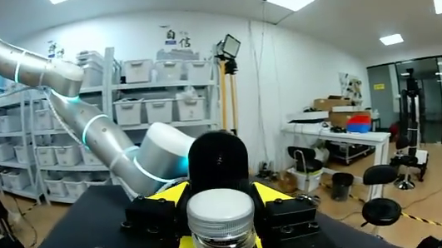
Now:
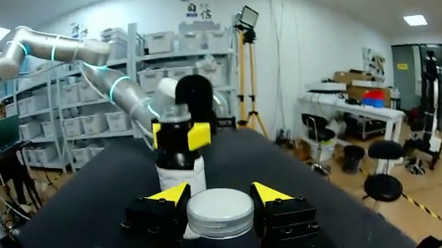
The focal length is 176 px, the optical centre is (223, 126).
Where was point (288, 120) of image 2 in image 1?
[270, 152]
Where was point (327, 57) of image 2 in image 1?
[306, 85]
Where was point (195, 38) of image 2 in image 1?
[174, 68]
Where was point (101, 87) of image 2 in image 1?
[71, 126]
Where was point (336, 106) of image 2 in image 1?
[321, 135]
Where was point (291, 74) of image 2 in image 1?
[271, 105]
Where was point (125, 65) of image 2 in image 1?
[100, 93]
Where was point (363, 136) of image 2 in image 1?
[347, 161]
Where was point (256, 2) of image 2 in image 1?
[236, 30]
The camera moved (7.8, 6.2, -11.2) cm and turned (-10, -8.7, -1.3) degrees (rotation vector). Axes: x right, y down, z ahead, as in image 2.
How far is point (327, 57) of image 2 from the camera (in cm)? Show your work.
In image 1: (306, 85)
Lens distortion: too large to triangulate
Estimated depth ≈ 240.8 cm
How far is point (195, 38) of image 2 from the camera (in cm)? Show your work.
In image 1: (174, 68)
Lens distortion: too large to triangulate
Estimated depth ≈ 173.7 cm
